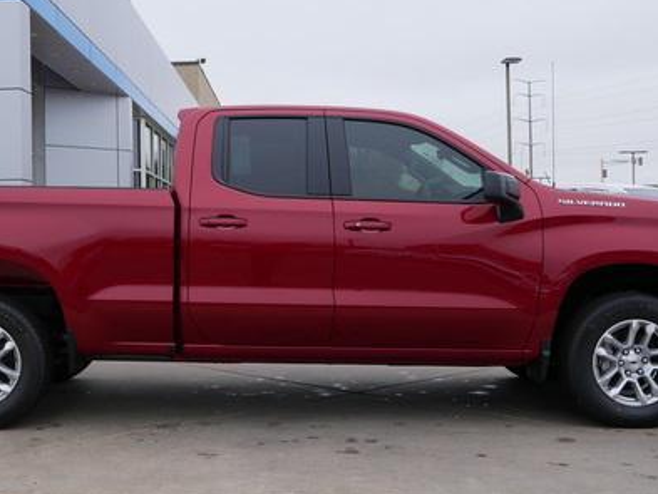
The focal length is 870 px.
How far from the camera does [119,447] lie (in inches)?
205

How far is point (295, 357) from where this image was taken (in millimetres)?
5633

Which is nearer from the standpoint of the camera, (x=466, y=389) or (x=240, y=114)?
(x=240, y=114)

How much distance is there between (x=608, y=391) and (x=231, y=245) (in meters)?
2.59

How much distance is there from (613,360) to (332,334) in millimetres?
1811

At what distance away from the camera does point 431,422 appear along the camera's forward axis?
5.95 meters

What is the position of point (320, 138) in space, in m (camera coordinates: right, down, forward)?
(-0.06, -0.72, 5.72)

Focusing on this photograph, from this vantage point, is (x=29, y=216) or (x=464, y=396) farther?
(x=464, y=396)

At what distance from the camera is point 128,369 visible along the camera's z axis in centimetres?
791

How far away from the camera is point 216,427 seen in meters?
5.72

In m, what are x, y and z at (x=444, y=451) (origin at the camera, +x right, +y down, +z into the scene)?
(0.68, 1.21, 5.23)

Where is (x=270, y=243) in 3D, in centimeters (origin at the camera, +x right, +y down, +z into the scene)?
(-37, -2, 544)

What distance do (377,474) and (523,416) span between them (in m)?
1.80

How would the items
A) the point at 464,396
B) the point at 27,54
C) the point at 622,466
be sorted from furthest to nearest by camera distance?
the point at 27,54 → the point at 464,396 → the point at 622,466

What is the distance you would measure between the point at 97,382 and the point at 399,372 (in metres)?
2.65

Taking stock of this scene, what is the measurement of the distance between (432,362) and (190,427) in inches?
65.0

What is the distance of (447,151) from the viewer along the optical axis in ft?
18.9

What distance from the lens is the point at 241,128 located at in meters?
5.76

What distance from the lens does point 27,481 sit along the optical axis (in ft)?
14.8

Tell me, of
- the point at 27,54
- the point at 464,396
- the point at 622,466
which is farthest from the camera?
the point at 27,54

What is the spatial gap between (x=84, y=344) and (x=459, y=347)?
2402 mm

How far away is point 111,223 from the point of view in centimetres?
541
